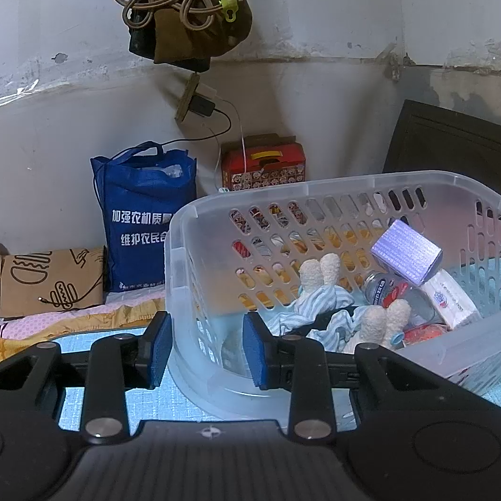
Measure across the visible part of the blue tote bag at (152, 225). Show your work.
Physical size ≈ 38.2 cm
Edges: (141, 144), (160, 283)
Apparent size = √((160 − 141)² + (283 − 144)²) = 140 px
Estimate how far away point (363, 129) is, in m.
1.156
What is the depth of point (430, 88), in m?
1.011
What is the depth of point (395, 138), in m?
1.163
